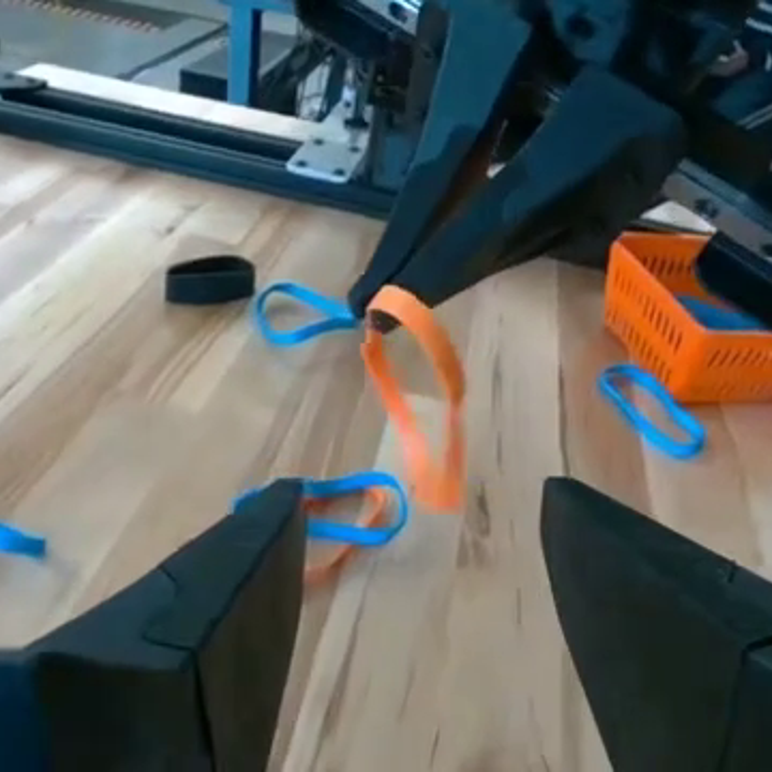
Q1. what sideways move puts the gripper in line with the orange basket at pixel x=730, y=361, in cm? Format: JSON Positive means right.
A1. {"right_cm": 18.4}

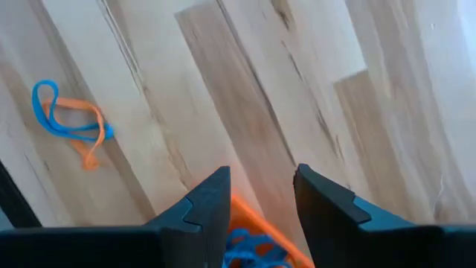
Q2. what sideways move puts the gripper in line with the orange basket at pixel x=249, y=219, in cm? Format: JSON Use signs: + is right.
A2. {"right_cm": -0.5}

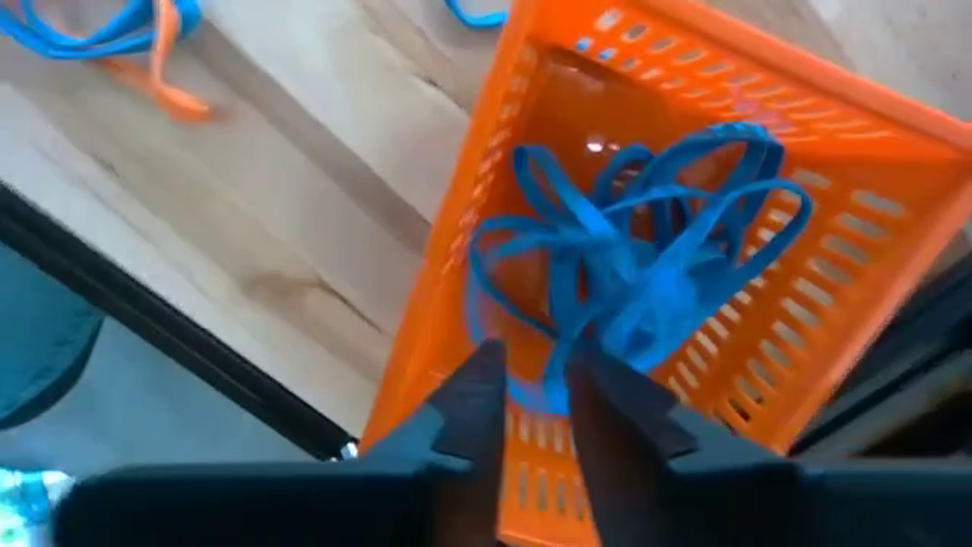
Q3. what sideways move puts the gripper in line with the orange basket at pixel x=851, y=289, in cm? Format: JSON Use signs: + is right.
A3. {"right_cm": 8.3}

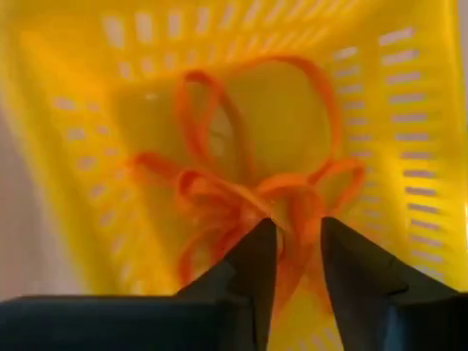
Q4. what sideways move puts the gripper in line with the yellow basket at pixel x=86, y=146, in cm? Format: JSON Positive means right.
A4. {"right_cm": -5.5}

